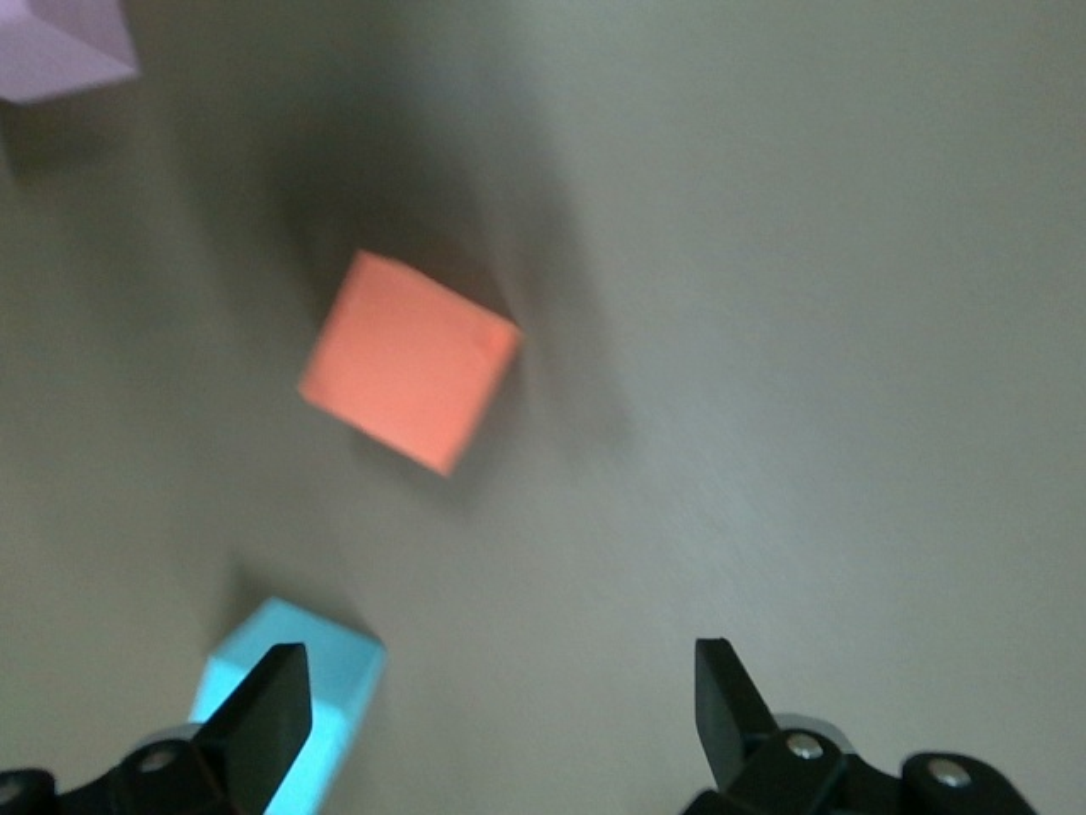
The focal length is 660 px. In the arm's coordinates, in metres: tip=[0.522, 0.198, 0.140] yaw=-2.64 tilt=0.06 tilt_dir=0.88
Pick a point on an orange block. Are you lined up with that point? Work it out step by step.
Orange block: at (409, 364)
Going straight down, the gripper lands at: (538, 493)
Gap right in the image ≈ -0.044 m
Gap up in the image ≈ 0.065 m
Image right, in the arm's axes = (cos(yaw), sin(yaw)) = (cos(-2.64), sin(-2.64)) = (-0.877, -0.481)
Image up, in the arm's axes = (-sin(yaw), cos(yaw)) = (0.481, -0.877)
Move = gap right * image right + gap up * image up = -0.044 * (-0.877, -0.481) + 0.065 * (0.481, -0.877) = (0.070, -0.036) m
Goal = tip + move = (0.522, 0.198) + (0.070, -0.036) = (0.592, 0.162) m
Distance to move = sqrt(0.070^2 + (-0.036)^2) = 0.079 m
Lined up (within 0.02 m)? 0.079 >= 0.02, so no
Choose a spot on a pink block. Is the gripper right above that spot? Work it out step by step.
Pink block: at (61, 46)
Going straight down, the gripper lands at: (538, 493)
Gap right in the image ≈ -0.174 m
Gap up in the image ≈ 0.186 m
Image right, in the arm's axes = (cos(yaw), sin(yaw)) = (cos(-2.64), sin(-2.64)) = (-0.877, -0.481)
Image up, in the arm's axes = (-sin(yaw), cos(yaw)) = (0.481, -0.877)
Move = gap right * image right + gap up * image up = -0.174 * (-0.877, -0.481) + 0.186 * (0.481, -0.877) = (0.242, -0.079) m
Goal = tip + move = (0.522, 0.198) + (0.242, -0.079) = (0.764, 0.119) m
Distance to move = sqrt(0.242^2 + (-0.079)^2) = 0.255 m
Lined up (within 0.02 m)? 0.255 >= 0.02, so no
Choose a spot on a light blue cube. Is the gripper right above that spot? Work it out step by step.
Light blue cube: at (345, 657)
Going straight down, the gripper lands at: (538, 493)
Gap right in the image ≈ -0.089 m
Gap up in the image ≈ -0.072 m
Image right, in the arm's axes = (cos(yaw), sin(yaw)) = (cos(-2.64), sin(-2.64)) = (-0.877, -0.481)
Image up, in the arm's axes = (-sin(yaw), cos(yaw)) = (0.481, -0.877)
Move = gap right * image right + gap up * image up = -0.089 * (-0.877, -0.481) + (-0.072) * (0.481, -0.877) = (0.043, 0.106) m
Goal = tip + move = (0.522, 0.198) + (0.043, 0.106) = (0.565, 0.304) m
Distance to move = sqrt(0.043^2 + 0.106^2) = 0.114 m
Lined up (within 0.02 m)? 0.114 >= 0.02, so no
